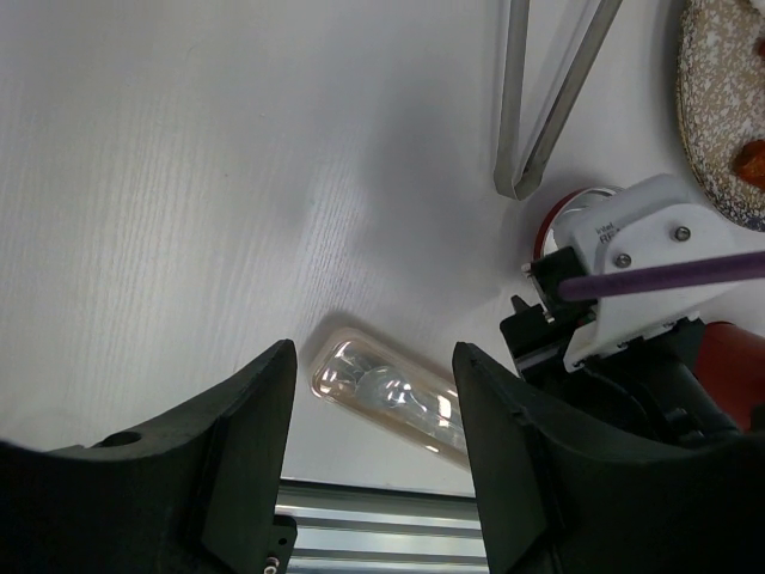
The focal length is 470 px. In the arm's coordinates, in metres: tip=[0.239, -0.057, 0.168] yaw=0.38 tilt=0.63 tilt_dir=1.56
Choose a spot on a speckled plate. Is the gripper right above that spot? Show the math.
Speckled plate: at (721, 68)
Spot straight below the gripper: (314, 251)
Gap right in the picture ≈ 0.288 m
Gap up in the picture ≈ 0.122 m
Picture right, in the arm's axes = (cos(yaw), sin(yaw)) = (cos(0.38), sin(0.38)) = (0.929, 0.371)
Picture up, in the arm's axes = (-sin(yaw), cos(yaw)) = (-0.371, 0.929)
Move = gap right × picture right + gap up × picture up = 0.288 × (0.929, 0.371) + 0.122 × (-0.371, 0.929) = (0.222, 0.220) m
Target = tip + move = (0.239, -0.057) + (0.222, 0.220) = (0.461, 0.163) m
Length of the move = √(0.222² + 0.220²) = 0.313 m
Lined up (within 0.02 m)? 0.313 ≥ 0.02, so no
